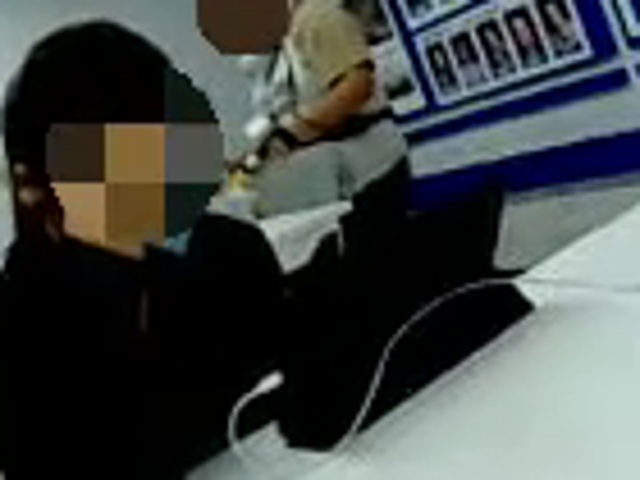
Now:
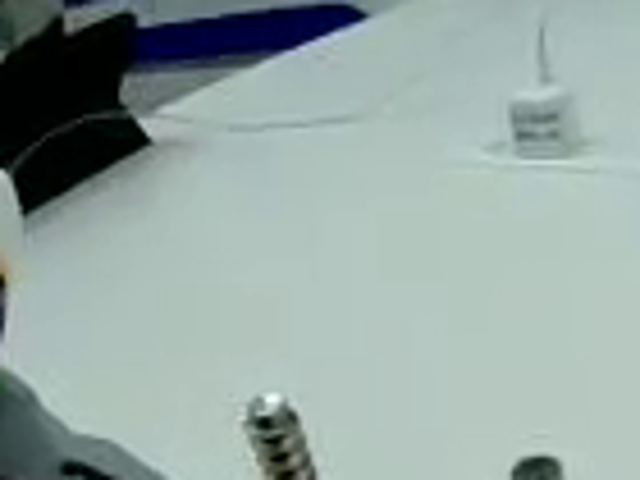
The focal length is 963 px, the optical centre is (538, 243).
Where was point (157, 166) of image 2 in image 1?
[552, 338]
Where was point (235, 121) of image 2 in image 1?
[630, 281]
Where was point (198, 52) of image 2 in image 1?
[550, 180]
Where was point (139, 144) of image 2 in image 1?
[522, 312]
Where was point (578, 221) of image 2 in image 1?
out of view
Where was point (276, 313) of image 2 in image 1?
out of view
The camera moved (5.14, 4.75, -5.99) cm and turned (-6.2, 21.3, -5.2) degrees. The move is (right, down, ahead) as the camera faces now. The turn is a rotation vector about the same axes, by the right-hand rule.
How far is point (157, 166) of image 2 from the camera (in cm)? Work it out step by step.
Match in image 1: (552, 338)
Lens distortion: too large to triangulate
Estimated depth ≈ 72.3 cm
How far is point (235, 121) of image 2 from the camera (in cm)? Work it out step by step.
Match in image 1: (630, 281)
Lens distortion: too large to triangulate
Estimated depth ≈ 81.0 cm
